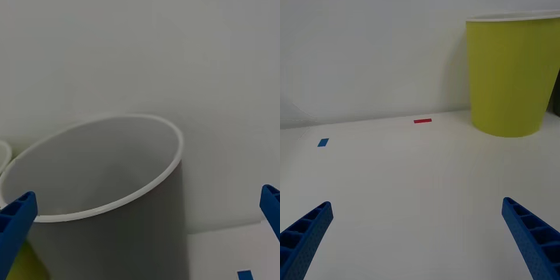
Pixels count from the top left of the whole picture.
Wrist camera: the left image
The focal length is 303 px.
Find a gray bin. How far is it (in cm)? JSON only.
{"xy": [109, 225], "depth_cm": 25.8}
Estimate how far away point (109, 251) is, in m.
0.274
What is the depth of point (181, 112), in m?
0.433
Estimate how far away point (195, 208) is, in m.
0.501
